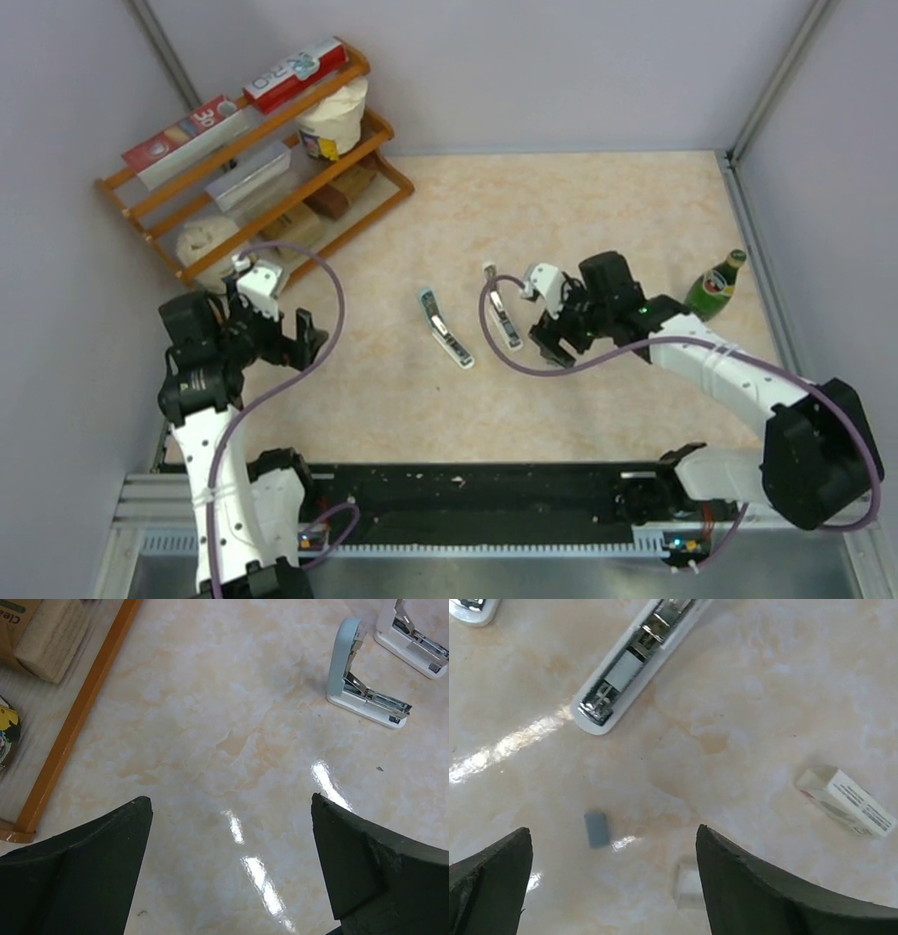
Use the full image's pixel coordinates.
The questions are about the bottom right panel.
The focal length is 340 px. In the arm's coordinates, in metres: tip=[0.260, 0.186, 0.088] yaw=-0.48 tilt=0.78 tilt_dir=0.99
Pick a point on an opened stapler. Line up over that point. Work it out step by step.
Opened stapler: pixel (641, 658)
Going straight down, the gripper lands at: (605, 808)
Gap right in the image ~ 0.019 m
Gap up in the image ~ 0.090 m
Image right, in the arm's axes = (cos(yaw), sin(yaw)) = (cos(-0.48), sin(-0.48)) = (0.887, -0.462)
Image up, in the arm's axes = (-sin(yaw), cos(yaw)) = (0.462, 0.887)
Move = gap right * image right + gap up * image up = 0.019 * (0.887, -0.462) + 0.090 * (0.462, 0.887) = (0.058, 0.071) m
Target = tip + move = (0.260, 0.186) + (0.058, 0.071) = (0.318, 0.257) m
Length of the move = sqrt(0.058**2 + 0.071**2) = 0.092 m
Lined up before moving (within 0.02 m)? 0.092 >= 0.02, so no
